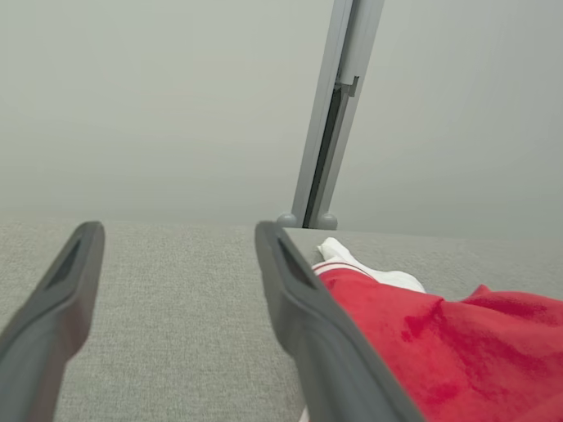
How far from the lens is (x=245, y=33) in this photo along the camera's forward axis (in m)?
0.633

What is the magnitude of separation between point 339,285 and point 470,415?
10.7 cm

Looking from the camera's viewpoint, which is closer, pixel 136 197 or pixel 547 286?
pixel 547 286

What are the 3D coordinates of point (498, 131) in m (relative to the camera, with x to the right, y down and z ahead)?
(0.390, -0.147, 0.825)

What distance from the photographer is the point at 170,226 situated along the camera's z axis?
0.428 m

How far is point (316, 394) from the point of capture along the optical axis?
0.070 m

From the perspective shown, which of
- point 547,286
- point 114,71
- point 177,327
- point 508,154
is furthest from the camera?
point 508,154

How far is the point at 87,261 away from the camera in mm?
83

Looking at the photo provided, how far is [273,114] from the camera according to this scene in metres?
0.703

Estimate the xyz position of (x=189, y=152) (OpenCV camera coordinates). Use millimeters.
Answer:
(-162, -104, 694)

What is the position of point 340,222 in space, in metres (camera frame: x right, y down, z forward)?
(0.112, 0.022, 0.837)

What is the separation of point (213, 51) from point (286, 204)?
311mm

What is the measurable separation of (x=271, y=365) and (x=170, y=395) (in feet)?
0.227

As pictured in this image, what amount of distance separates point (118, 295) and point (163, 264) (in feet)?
0.200

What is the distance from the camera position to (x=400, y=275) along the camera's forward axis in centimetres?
37.5

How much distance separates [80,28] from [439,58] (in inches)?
23.34

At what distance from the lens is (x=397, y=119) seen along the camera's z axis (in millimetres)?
772

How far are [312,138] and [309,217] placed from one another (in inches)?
6.93

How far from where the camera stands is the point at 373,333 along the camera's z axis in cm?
25.3

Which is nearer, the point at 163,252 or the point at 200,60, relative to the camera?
the point at 163,252

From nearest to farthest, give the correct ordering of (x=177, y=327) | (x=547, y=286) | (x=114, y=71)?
1. (x=177, y=327)
2. (x=547, y=286)
3. (x=114, y=71)

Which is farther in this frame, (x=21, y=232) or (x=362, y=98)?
(x=362, y=98)

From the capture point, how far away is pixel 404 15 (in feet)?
2.267
